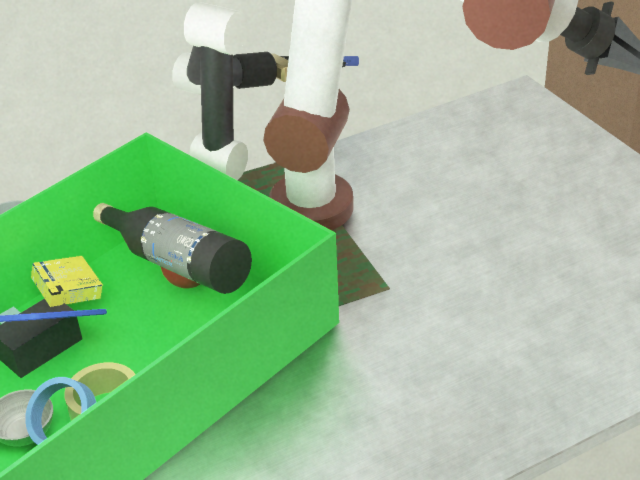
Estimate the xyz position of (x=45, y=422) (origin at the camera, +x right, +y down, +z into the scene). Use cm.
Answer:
(-36.0, 23.9, 143.0)

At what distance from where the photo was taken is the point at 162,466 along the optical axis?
4.653 feet

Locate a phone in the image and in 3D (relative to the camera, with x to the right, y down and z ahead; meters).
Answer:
[52, 315], at (-0.347, 0.098, 1.418)

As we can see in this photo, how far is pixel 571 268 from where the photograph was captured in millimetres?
1688

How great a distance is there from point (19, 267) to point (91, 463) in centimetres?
43.1

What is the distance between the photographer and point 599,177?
1868mm

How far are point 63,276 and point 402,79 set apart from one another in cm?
248.0

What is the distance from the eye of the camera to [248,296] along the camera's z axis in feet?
4.627

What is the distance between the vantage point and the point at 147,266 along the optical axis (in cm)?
172.5

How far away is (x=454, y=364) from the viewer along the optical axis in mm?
1539

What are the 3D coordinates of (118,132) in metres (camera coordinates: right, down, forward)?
(-0.683, -0.365, 3.704)

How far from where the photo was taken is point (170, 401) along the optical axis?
4.513 feet

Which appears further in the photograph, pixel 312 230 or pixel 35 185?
pixel 35 185

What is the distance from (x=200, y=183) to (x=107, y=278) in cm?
21.1

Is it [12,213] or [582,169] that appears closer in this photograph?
[12,213]

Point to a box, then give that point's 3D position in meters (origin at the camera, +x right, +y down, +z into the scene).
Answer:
(66, 281), at (-0.368, 0.060, 1.585)

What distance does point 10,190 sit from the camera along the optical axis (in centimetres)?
346.8

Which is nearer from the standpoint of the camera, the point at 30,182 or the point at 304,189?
the point at 304,189

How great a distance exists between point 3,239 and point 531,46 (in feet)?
9.340
